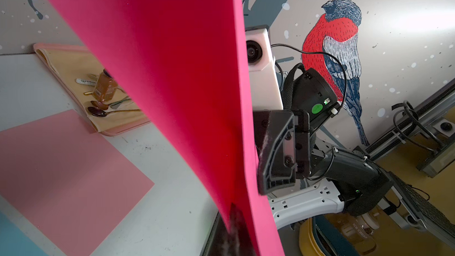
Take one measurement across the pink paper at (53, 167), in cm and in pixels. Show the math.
Real span ≈ 29.5 cm
Endpoints: (11, 128), (116, 225)
Apparent span = √((116 - 11)² + (225 - 128)²) = 143 px
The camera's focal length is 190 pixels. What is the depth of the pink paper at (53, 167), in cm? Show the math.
Distance from the camera = focal length × real span / apparent span = 190 × 29.5 / 143 = 39.2 cm
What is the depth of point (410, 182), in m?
0.663
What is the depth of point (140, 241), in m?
0.402
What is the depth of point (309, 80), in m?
0.257
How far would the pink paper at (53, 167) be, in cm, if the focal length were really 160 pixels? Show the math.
Distance from the camera = focal length × real span / apparent span = 160 × 29.5 / 143 = 33.0 cm
